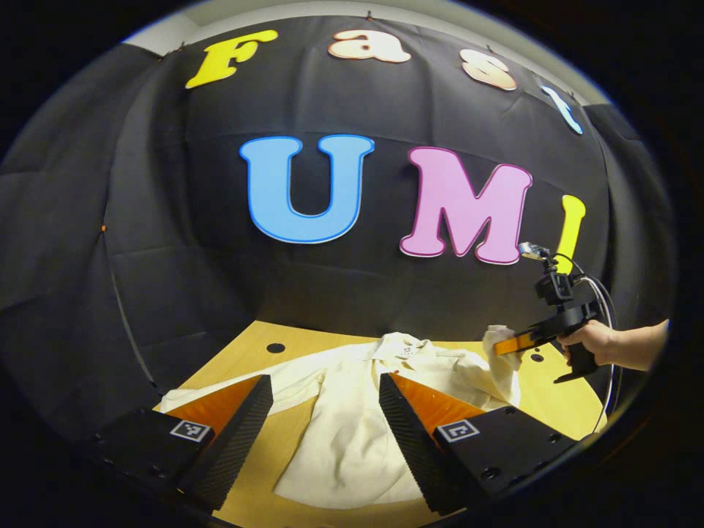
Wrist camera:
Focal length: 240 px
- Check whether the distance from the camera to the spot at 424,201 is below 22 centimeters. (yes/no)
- No
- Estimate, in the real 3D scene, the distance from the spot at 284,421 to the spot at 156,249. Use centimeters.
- About 64.1 centimeters
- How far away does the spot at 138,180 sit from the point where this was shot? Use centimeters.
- About 43.3 centimeters
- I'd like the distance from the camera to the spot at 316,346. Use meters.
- About 0.609 meters
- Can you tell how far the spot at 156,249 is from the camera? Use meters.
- About 0.527 meters
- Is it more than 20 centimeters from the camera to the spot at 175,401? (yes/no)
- Yes
